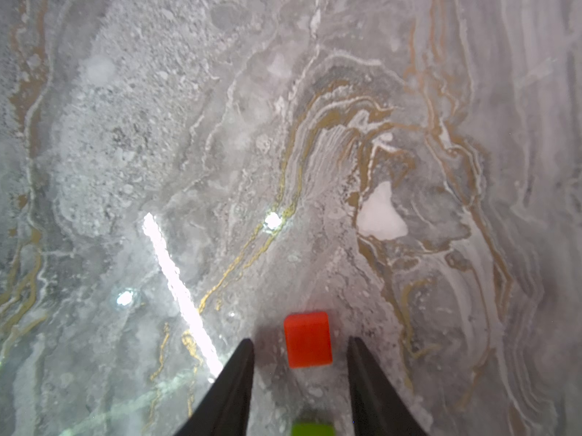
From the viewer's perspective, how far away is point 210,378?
103mm

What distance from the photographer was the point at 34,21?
0.102 meters

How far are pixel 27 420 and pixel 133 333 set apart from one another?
0.199ft

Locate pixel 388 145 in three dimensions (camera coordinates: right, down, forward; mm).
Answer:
(38, -26, 93)

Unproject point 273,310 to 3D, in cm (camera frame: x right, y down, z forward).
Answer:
(-0.7, 3.5, 9.9)

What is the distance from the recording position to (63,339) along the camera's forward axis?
0.108m

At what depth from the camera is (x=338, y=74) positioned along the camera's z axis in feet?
0.306

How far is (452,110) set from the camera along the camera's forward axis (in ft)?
0.296

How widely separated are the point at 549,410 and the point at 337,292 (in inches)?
3.59

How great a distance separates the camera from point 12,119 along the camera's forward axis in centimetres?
10.5

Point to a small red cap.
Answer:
(308,338)

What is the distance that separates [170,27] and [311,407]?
0.503 feet

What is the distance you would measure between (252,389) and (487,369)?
93 mm

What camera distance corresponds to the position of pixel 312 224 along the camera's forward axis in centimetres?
9.7

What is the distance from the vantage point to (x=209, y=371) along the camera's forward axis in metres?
0.103
